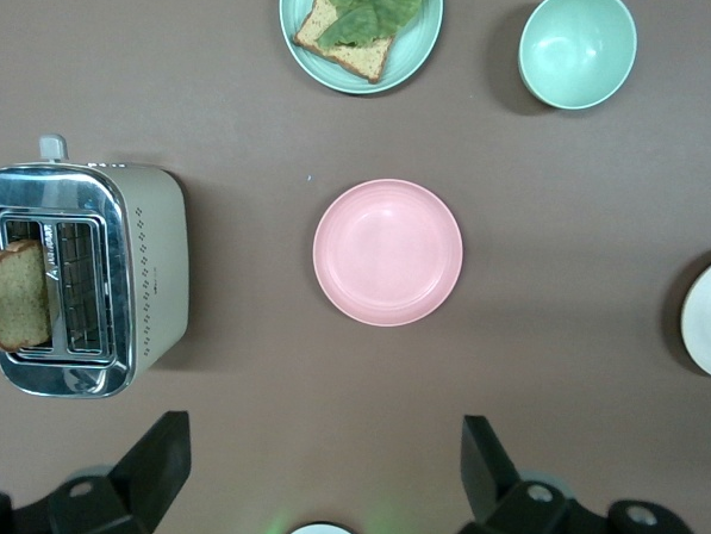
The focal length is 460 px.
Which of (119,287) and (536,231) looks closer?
(119,287)

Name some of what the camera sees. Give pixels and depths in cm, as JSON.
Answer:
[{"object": "pale pink plate", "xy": [387, 253], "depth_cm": 63.5}]

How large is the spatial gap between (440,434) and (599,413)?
9.30 inches

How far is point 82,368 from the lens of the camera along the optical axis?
49.3 centimetres

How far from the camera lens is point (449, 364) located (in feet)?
2.184

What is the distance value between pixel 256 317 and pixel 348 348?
0.138 meters

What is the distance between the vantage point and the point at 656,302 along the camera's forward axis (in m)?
0.640

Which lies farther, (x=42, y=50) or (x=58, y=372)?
(x=42, y=50)

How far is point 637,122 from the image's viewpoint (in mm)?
594

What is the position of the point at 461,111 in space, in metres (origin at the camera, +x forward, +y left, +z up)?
(0.597, -0.137, 0.202)

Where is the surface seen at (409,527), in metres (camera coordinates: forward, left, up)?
(0.719, -0.084, -0.408)

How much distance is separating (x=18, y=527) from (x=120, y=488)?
2.1 centimetres

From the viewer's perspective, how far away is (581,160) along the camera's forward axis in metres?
0.605

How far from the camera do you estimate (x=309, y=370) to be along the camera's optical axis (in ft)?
2.206

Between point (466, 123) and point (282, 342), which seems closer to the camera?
point (466, 123)

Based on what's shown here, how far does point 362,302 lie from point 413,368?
12.6 cm

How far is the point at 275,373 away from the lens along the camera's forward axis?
2.213 feet

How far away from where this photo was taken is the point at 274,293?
2.136 ft
